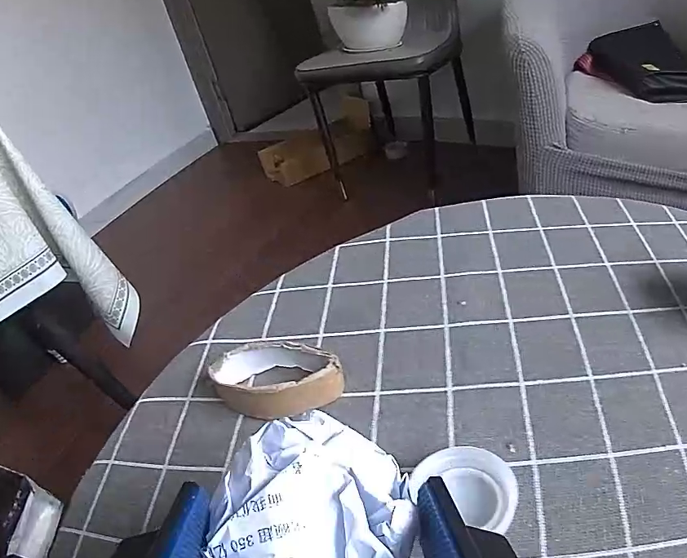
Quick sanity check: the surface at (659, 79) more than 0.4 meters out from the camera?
yes
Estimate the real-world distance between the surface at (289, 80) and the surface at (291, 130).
The straight-line distance between the surface at (289, 80) and the surface at (291, 130) is 0.52 meters.
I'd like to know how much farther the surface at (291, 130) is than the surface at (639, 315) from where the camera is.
Compared with the surface at (639, 315), the surface at (291, 130) is farther from the lens by 2.07 meters.
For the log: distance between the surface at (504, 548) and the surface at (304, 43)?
Straight-line distance, the surface at (504, 548) to the surface at (304, 43): 2.93 meters.
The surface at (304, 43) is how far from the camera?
From the viewpoint of this photo, the surface at (304, 43) is 2.64 meters away.
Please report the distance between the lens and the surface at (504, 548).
The surface at (504, 548) appears at a camera distance of 0.08 meters.
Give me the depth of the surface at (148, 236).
From the viewpoint of this photo, the surface at (148, 236) is 1.73 meters away.
